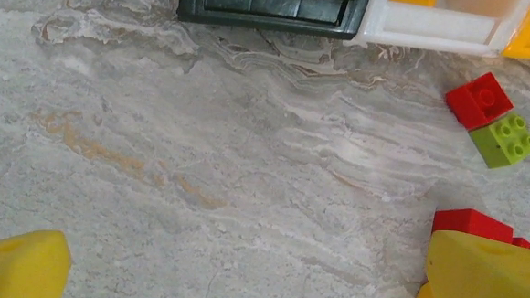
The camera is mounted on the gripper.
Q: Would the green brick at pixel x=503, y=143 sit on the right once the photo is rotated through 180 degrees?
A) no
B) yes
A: A
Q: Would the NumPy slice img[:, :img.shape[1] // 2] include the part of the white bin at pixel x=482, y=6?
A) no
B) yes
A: A
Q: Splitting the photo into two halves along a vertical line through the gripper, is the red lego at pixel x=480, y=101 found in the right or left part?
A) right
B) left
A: A
